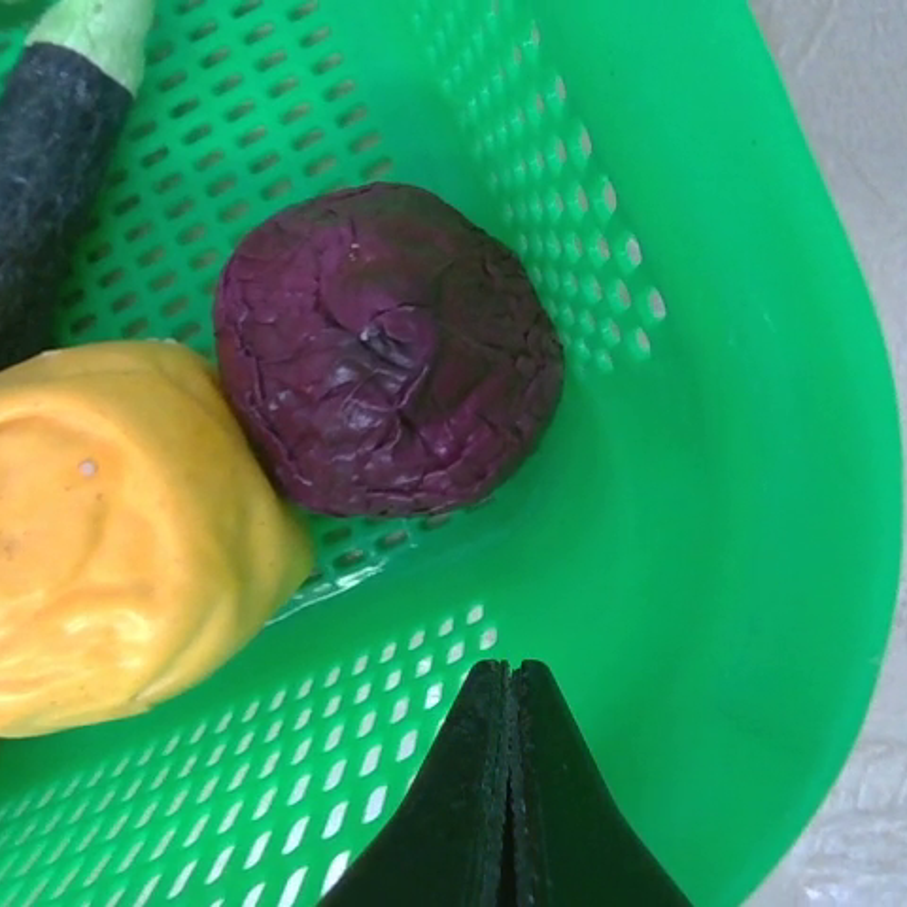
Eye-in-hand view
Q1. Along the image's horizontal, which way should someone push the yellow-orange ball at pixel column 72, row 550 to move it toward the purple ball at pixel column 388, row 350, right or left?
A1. Right

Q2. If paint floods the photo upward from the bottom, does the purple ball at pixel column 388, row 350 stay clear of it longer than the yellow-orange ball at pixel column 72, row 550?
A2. Yes

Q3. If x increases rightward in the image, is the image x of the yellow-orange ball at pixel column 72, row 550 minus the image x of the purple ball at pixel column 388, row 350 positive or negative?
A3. Negative

